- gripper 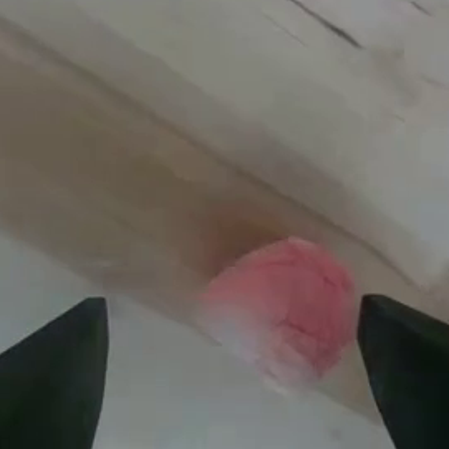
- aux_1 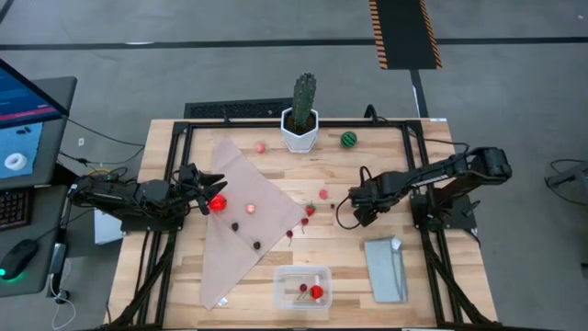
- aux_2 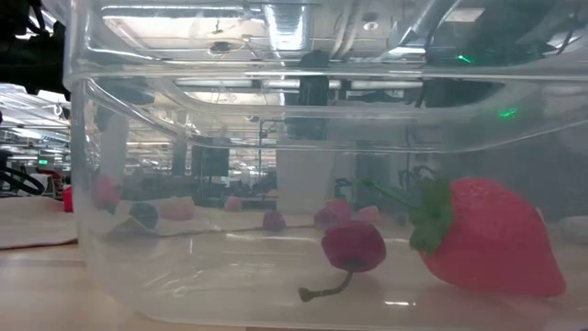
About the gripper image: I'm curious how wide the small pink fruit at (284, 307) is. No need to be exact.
1 inch
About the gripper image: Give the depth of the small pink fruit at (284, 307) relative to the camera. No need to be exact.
4 inches
